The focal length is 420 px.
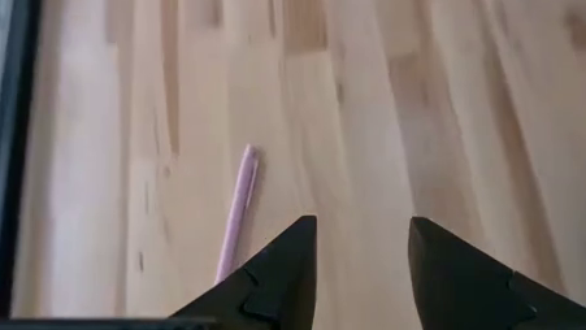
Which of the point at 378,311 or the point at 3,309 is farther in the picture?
the point at 3,309

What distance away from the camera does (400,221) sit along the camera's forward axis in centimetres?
28.9

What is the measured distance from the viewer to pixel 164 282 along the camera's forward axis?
1.032 feet

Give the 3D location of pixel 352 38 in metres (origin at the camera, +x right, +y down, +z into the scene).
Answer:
(0.051, -0.107, 0.352)

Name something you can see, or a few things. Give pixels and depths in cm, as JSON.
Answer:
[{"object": "thin pink stick", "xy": [235, 205], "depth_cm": 31.9}]

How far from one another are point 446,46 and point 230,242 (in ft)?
0.749

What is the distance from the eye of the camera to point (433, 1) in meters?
0.346

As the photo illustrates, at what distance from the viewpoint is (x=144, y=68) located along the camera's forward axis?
15.32 inches

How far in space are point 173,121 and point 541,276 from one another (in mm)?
301

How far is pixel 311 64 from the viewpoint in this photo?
1.157ft

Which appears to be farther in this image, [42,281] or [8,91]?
[8,91]

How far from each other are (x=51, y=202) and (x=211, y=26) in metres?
0.201

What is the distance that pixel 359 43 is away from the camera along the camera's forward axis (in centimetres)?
34.9

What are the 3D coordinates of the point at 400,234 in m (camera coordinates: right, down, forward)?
(0.075, 0.048, 0.286)

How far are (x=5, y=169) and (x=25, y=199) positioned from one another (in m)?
0.029

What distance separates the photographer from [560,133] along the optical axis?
0.938 feet

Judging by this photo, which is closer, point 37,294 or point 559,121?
point 559,121

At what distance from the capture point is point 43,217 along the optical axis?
0.359 metres
